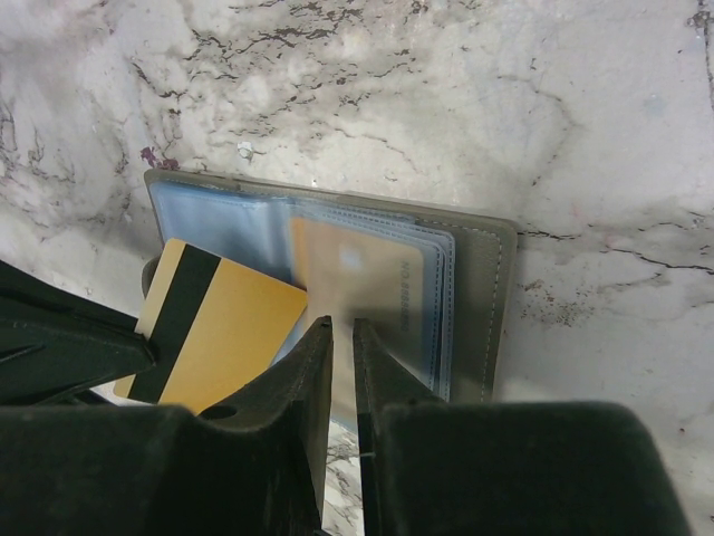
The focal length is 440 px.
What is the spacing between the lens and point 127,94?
183mm

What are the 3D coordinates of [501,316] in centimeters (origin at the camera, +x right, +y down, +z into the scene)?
(4.2, 1.3, 13.0)

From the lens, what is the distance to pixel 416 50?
0.114 meters

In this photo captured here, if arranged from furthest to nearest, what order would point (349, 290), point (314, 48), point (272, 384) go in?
point (349, 290)
point (314, 48)
point (272, 384)

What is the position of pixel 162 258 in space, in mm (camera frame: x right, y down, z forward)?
(-70, -4, 153)

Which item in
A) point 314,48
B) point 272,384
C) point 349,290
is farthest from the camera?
point 349,290

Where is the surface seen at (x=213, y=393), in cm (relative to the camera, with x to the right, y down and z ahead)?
(-6.2, 5.2, 18.5)

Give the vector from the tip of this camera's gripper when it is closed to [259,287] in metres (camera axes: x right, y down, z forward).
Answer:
(-0.031, -0.013, 0.011)

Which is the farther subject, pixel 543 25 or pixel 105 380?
pixel 105 380

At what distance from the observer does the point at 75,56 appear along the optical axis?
7.54 inches

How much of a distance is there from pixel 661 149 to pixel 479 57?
46mm

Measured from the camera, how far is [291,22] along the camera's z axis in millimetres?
130

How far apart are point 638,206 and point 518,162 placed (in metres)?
0.030

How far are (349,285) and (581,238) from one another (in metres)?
0.073

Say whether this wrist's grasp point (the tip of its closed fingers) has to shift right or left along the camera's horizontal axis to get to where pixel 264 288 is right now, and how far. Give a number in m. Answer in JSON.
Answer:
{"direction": "left", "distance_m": 0.029}

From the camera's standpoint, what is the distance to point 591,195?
0.348ft

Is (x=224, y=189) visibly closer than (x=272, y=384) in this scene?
No

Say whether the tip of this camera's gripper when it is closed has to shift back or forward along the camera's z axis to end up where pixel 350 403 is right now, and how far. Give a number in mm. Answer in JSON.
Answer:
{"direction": "forward", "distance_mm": 28}

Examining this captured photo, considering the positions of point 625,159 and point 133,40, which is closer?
point 625,159

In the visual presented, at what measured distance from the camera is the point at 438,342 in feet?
0.464

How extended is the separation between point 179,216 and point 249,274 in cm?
4.9

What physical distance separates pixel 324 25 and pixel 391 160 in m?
0.043

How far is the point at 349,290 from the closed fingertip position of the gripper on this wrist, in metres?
0.013

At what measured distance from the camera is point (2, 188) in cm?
29.4

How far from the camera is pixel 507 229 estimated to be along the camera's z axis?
0.120 meters

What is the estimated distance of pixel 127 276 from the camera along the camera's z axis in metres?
0.250

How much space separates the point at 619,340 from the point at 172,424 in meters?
0.118
